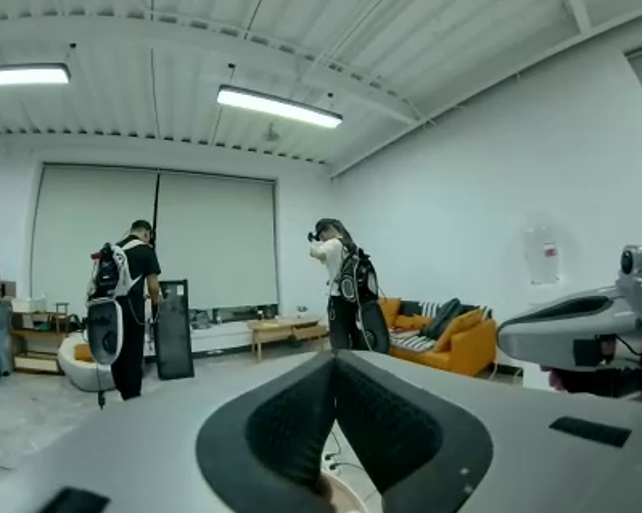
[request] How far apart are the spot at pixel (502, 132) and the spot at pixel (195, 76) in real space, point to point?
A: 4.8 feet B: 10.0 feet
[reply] B
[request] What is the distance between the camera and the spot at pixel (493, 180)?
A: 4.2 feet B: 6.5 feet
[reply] B
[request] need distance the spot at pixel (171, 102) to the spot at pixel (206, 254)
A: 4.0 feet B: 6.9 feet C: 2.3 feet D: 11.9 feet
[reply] B
